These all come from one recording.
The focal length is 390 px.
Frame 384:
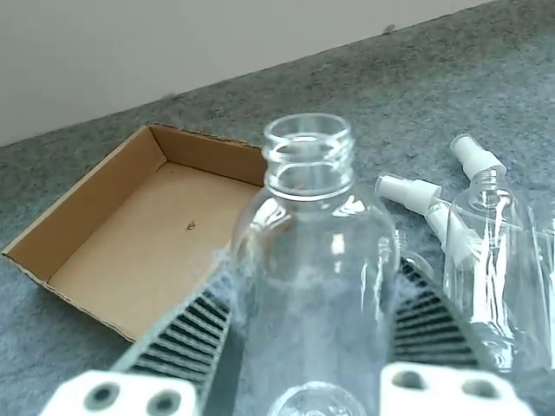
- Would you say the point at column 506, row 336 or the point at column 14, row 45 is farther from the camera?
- The point at column 14, row 45, I'd say.
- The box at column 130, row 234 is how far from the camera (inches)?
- Depth: 12 inches.
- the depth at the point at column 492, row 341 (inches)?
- It's 8 inches away.
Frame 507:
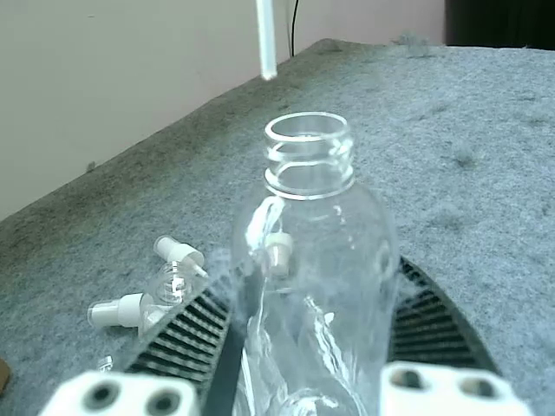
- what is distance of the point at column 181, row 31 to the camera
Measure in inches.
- It's 20 inches away.
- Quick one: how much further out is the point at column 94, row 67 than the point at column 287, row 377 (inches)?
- The gap is 13 inches.
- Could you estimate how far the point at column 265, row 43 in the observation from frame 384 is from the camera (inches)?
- Roughly 17 inches from the viewpoint.
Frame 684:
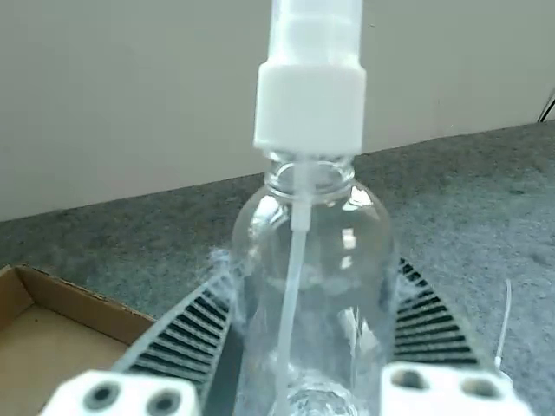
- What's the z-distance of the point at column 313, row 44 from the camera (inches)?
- It's roughly 3 inches from the lens.
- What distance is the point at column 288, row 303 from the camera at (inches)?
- About 4 inches.
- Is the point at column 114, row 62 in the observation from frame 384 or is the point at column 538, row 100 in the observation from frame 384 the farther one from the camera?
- The more distant is the point at column 114, row 62 in the observation from frame 384.
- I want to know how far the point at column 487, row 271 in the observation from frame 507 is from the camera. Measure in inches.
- 10 inches or so.
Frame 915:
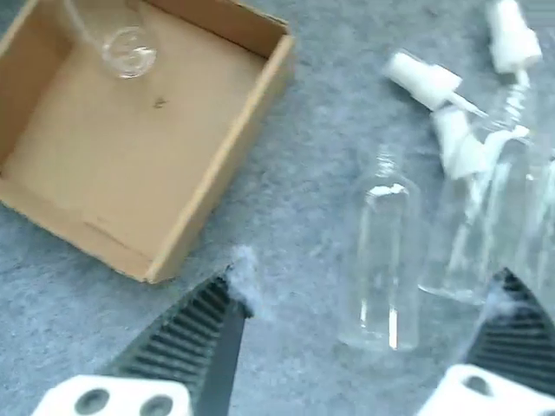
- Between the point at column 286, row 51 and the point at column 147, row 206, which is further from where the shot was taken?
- The more distant is the point at column 147, row 206.
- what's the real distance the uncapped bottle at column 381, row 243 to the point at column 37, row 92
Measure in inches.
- Close to 9 inches.
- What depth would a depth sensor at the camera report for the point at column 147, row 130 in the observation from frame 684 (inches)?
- Its depth is about 15 inches.
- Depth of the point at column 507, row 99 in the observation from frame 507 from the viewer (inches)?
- That's 17 inches.
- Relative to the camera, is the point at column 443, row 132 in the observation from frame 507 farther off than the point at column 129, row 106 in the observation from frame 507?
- No
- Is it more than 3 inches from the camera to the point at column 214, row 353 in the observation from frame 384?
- Yes
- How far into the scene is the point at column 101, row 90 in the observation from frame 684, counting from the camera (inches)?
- Estimated at 14 inches.
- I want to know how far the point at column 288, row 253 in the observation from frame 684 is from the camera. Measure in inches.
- Roughly 4 inches.
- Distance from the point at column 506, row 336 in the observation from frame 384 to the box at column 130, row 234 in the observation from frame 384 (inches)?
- The distance is about 10 inches.
